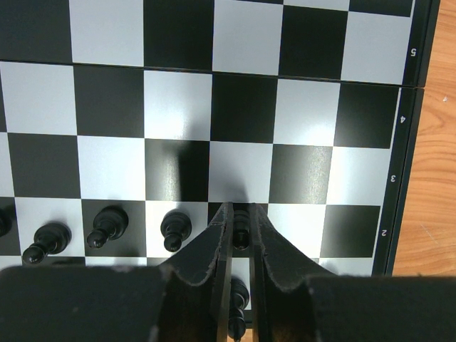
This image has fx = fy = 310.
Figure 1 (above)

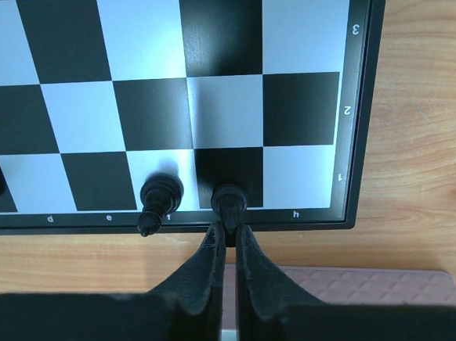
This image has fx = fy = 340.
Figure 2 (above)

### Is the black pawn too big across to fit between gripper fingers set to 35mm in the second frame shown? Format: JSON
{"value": false}

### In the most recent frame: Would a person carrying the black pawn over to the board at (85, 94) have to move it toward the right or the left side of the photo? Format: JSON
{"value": "left"}

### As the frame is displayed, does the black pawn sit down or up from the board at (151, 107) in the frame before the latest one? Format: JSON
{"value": "down"}

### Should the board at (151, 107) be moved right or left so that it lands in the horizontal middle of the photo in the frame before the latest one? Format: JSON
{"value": "right"}

